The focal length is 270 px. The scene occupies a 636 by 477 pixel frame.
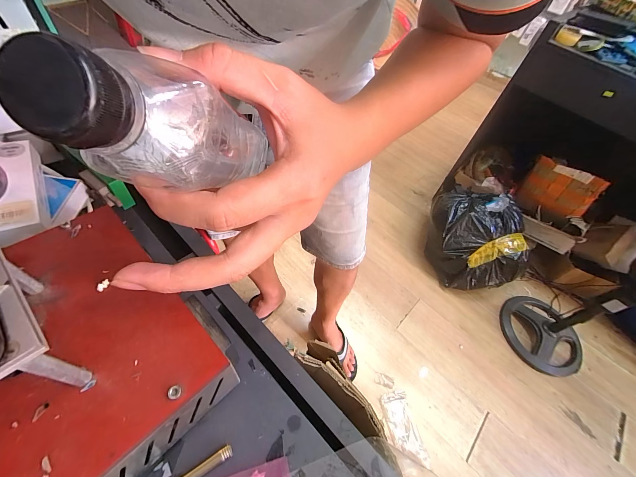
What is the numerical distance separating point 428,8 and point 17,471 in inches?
18.42

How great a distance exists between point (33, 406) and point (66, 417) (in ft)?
0.060

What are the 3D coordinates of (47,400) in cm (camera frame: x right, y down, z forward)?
(-13.7, 8.2, 13.8)

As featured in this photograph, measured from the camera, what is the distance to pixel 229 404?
216 mm

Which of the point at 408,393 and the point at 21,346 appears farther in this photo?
the point at 408,393

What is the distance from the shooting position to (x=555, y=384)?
1.012 meters

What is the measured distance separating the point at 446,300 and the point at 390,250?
0.328m

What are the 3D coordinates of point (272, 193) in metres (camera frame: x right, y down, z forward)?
(-0.024, -0.024, 0.143)

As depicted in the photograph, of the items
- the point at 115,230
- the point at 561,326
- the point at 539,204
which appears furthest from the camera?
the point at 539,204

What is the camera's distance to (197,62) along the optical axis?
0.129m

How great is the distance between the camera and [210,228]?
0.138 meters

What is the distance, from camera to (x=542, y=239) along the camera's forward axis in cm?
123.5

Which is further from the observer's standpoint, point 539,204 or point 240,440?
point 539,204

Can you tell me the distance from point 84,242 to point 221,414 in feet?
0.532

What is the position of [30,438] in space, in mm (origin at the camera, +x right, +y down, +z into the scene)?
(-136, 95, 129)

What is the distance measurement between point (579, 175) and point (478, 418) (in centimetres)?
101.4

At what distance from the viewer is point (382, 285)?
1204 mm

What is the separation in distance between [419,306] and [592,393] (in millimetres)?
664

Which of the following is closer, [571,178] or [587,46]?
[587,46]

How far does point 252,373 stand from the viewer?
231mm

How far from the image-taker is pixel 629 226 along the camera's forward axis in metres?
1.050

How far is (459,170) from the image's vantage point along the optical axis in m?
1.372

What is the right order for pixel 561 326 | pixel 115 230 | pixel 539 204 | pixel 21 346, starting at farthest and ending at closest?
pixel 539 204 → pixel 561 326 → pixel 115 230 → pixel 21 346
